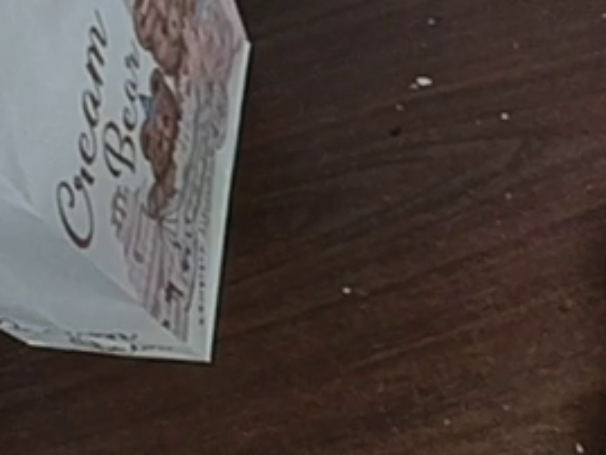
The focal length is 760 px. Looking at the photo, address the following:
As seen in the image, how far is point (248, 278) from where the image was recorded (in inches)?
16.76

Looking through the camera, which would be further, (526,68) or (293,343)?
(526,68)

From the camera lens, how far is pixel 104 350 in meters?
0.412

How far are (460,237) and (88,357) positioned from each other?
22.1 cm

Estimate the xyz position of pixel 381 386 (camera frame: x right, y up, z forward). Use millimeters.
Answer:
(41, -84, 394)

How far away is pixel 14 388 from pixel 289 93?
0.246m

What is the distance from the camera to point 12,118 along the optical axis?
20.6cm

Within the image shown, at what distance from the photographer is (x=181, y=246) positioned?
1.196ft

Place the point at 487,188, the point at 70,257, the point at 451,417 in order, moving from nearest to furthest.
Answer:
the point at 70,257 → the point at 451,417 → the point at 487,188

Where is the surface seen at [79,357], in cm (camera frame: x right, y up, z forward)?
(-12.7, -7.5, 41.9)

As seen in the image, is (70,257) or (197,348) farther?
(197,348)

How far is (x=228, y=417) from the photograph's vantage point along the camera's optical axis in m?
0.397

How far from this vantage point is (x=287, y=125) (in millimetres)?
462

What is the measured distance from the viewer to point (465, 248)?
417mm

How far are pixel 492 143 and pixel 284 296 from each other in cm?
15.2

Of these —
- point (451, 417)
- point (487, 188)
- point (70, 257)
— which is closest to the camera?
point (70, 257)

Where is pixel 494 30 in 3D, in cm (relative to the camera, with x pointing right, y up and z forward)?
(12.5, 12.7, 47.1)

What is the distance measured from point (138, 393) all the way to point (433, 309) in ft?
0.550

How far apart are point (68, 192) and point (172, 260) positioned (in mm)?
112

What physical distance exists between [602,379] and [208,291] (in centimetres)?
21.8

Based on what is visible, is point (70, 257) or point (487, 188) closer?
point (70, 257)

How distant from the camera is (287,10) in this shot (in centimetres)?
49.6

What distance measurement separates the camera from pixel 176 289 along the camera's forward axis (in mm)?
355
